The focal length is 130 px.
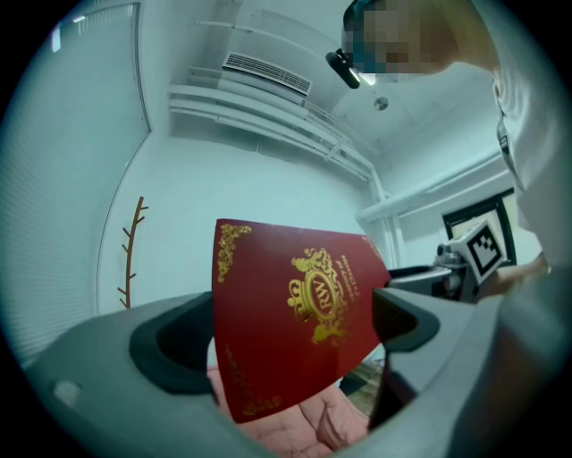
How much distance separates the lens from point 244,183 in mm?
1404

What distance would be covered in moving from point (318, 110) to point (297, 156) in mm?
736

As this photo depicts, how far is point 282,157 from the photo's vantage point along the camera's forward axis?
177.2cm

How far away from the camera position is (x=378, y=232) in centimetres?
233.3

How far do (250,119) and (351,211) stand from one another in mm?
1990

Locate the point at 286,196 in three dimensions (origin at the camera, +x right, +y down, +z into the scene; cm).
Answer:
(-4.8, -38.2, 161.9)

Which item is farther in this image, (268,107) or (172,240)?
(268,107)

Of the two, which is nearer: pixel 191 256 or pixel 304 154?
pixel 191 256

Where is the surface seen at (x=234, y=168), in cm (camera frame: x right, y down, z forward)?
(-63.5, -67.2, 139.7)

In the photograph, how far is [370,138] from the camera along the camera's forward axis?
2.04 metres

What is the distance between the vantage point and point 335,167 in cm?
232.4

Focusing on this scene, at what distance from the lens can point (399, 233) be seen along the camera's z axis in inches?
70.28

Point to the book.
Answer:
(286,313)

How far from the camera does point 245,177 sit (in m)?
1.43

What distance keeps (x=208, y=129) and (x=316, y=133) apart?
4.579 feet

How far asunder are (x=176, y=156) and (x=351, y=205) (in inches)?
102.23

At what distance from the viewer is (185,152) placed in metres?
1.16

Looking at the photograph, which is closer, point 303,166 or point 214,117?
point 214,117
